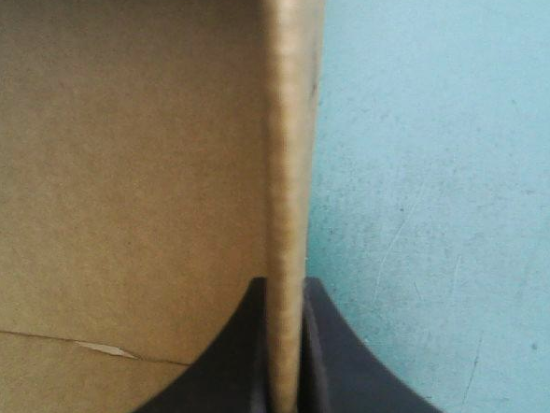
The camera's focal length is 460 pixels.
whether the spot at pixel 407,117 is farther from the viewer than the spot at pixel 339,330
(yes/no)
yes
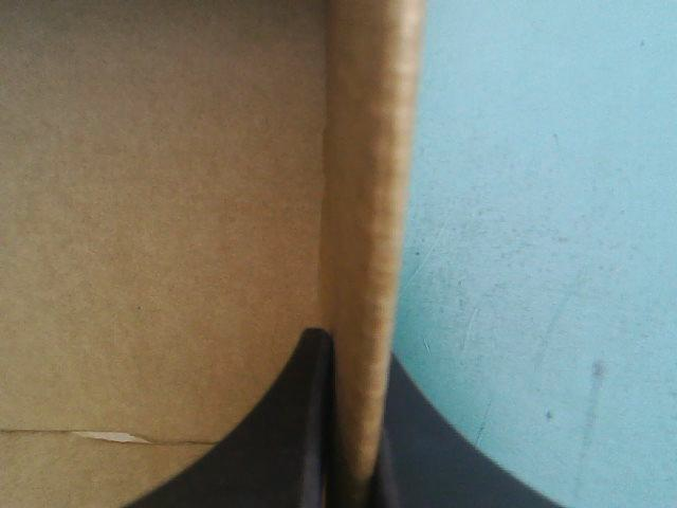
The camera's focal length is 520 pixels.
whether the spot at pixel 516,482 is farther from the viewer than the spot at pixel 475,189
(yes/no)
no
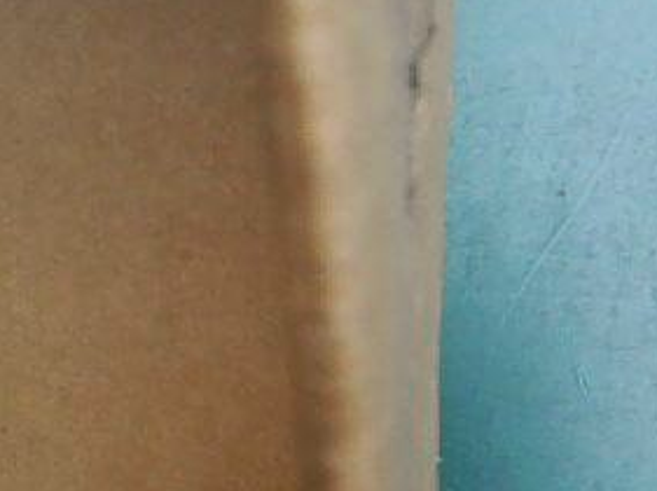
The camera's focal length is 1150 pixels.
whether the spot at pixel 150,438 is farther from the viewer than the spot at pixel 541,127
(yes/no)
no
